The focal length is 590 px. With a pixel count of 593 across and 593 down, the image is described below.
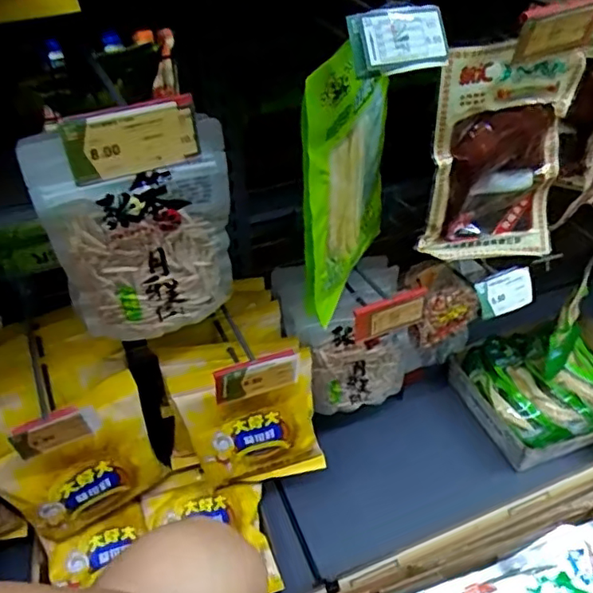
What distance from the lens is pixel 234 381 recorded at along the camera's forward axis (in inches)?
21.60

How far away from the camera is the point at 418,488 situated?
934mm

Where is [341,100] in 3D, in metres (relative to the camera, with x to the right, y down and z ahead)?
(0.034, -0.150, 0.448)

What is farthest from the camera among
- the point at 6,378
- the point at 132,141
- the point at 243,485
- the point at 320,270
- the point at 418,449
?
the point at 418,449

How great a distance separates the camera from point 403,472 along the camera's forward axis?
3.055ft

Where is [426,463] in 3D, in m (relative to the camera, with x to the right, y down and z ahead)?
(0.204, 0.263, 0.928)

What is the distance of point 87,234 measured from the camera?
1.468 feet

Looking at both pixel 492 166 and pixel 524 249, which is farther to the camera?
pixel 524 249

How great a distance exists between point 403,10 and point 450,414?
26.47 inches

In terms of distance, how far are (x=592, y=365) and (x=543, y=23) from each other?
618 mm

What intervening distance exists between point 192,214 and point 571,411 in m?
0.638

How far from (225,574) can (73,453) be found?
239mm

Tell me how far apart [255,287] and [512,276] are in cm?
28.5

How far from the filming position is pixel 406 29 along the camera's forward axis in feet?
1.279

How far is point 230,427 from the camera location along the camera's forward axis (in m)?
0.625

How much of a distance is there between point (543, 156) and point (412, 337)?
25.9cm

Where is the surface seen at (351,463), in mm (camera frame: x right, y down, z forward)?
(86, 262, 927)

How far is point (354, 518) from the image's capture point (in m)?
0.934

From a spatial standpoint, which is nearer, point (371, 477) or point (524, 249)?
point (524, 249)

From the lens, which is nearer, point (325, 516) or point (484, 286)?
point (484, 286)

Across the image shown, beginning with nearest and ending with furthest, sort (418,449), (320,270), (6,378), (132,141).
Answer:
(132,141) → (320,270) → (6,378) → (418,449)

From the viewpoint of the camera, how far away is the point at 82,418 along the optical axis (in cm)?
50.0

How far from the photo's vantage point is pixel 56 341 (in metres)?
0.617
